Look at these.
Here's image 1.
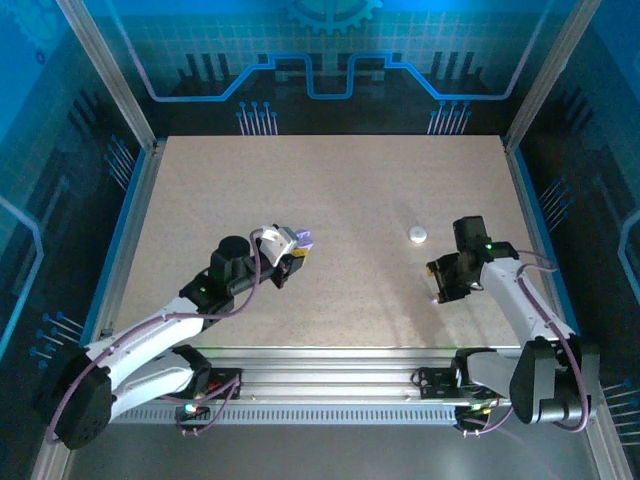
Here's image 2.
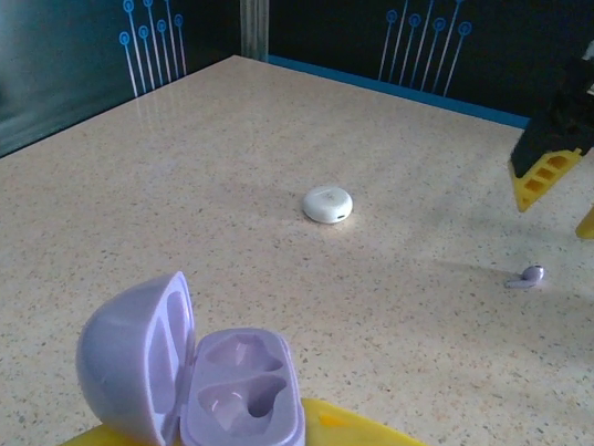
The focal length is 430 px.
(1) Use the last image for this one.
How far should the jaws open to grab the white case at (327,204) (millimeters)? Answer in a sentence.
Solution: A gripper closing on the white case at (327,204) needs an opening of about 50 millimeters.
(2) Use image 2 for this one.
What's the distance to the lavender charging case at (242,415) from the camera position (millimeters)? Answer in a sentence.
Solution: Along the camera's viewing axis, the lavender charging case at (242,415) is 74 millimeters out.
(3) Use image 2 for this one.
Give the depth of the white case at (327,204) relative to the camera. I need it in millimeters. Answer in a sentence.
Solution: The estimated depth of the white case at (327,204) from the camera is 429 millimeters.
